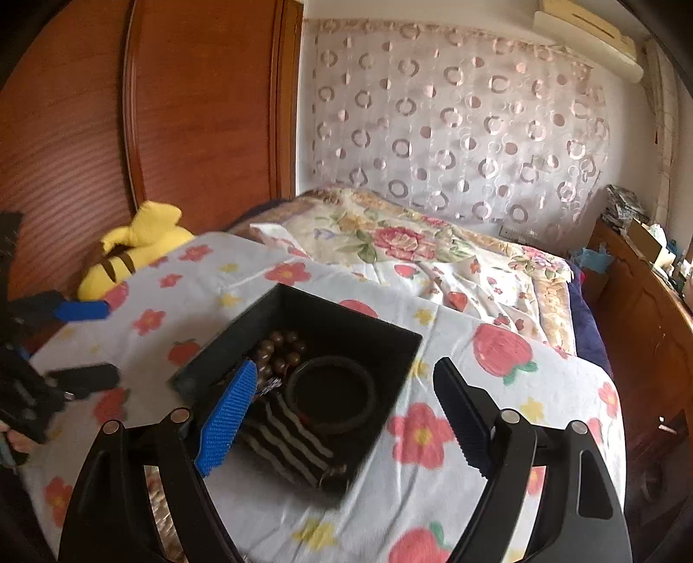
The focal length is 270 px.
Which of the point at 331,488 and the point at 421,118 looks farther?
the point at 421,118

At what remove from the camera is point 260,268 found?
339 millimetres

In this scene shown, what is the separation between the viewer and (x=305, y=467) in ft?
0.492

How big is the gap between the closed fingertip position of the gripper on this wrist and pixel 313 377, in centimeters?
9.0

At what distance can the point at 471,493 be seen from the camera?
0.438ft

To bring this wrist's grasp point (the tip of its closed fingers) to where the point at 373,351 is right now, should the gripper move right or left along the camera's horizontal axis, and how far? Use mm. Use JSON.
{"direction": "right", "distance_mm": 20}

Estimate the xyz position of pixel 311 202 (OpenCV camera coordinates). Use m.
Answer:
(-0.157, -0.418, 1.187)

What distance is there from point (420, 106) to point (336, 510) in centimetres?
203.5

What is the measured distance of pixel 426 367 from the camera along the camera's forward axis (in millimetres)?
228

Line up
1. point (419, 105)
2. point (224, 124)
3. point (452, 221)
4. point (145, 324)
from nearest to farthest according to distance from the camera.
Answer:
point (145, 324) → point (224, 124) → point (419, 105) → point (452, 221)

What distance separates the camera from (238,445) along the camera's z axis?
15.9 cm

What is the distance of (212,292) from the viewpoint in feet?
0.967

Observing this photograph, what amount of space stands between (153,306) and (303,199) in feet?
3.497

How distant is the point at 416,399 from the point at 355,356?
0.206 ft

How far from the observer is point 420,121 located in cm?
154.1

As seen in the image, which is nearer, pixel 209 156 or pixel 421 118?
pixel 209 156

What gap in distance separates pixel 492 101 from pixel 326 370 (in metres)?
1.946

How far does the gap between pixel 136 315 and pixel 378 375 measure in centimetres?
28.7

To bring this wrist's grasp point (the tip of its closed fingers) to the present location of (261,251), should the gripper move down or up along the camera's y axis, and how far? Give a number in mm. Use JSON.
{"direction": "up", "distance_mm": 95}

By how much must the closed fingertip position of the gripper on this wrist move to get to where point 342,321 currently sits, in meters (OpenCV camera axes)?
(-0.004, -0.014, 0.075)

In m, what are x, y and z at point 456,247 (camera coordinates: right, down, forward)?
(0.450, -0.182, 1.009)

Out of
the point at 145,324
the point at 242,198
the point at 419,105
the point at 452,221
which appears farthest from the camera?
the point at 452,221

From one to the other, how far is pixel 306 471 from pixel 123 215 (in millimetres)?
889

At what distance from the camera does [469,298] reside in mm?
703

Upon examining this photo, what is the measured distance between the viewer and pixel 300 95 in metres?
1.735

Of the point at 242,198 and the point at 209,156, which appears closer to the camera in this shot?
the point at 209,156

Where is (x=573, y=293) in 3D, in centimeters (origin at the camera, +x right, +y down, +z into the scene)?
(92.2, 0.7, 78.6)
